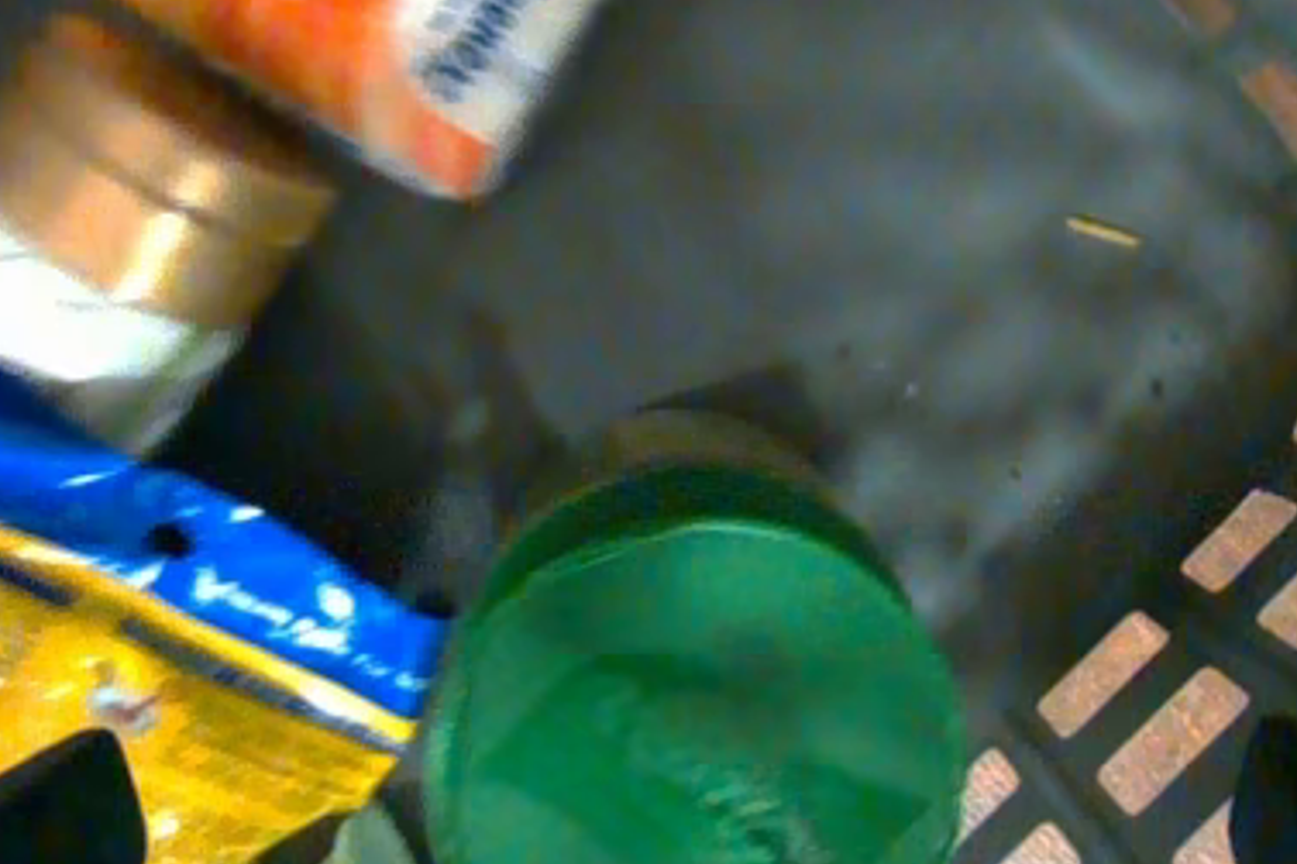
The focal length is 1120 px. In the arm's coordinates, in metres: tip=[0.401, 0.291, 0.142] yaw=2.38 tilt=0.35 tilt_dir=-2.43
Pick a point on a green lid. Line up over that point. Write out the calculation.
Green lid: at (696, 752)
Where the gripper would land: (675, 641)
Error right in the image ~ 0.002 m
Error up in the image ~ -0.013 m
Image right, in the arm's axes = (cos(yaw), sin(yaw)) = (cos(2.38), sin(2.38)) = (-0.724, 0.690)
Image up, in the arm's axes = (-sin(yaw), cos(yaw)) = (-0.690, -0.724)
Move = error right * image right + error up * image up = 0.002 * (-0.724, 0.690) + (-0.013) * (-0.690, -0.724) = (0.008, 0.011) m
New position = tip + move = (0.401, 0.291) + (0.008, 0.011) = (0.409, 0.302) m
Length of the move = sqrt(0.008**2 + 0.011**2) = 0.014 m
Lined up to begin with (within 0.02 m)? 0.014 < 0.02, so yes
